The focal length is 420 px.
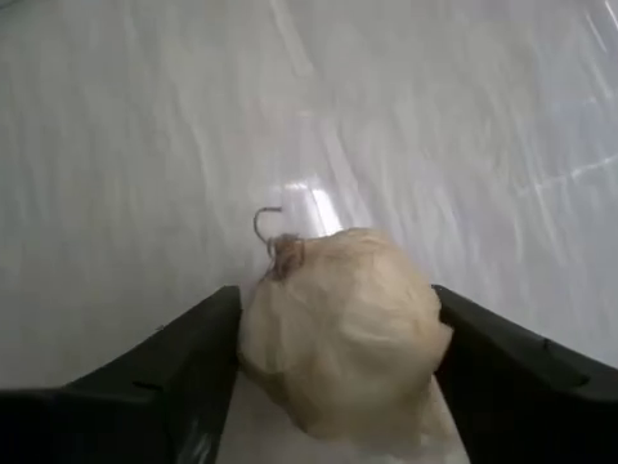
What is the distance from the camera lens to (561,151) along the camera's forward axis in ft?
0.48

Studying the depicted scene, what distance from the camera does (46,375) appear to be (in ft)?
0.36

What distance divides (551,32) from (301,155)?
0.10 meters

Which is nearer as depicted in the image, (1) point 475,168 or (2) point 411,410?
(2) point 411,410

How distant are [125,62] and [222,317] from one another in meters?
0.09

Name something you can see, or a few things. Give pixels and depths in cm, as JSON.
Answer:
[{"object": "pale garlic bulb", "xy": [341, 326], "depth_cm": 8.1}]

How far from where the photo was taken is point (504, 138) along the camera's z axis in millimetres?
144

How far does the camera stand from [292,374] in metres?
0.08

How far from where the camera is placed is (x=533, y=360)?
0.07m

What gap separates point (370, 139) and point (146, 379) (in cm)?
10.1

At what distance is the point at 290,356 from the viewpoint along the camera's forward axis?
0.08m

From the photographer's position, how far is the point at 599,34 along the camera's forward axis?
0.16m

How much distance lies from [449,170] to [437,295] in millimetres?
55

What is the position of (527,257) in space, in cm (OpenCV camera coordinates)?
(7.0, 0.8, 13.7)

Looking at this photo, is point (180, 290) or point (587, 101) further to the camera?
point (587, 101)

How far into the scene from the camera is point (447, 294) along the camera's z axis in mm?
101

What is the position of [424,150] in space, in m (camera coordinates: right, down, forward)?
(0.037, -0.027, 0.139)

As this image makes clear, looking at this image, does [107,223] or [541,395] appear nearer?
[541,395]
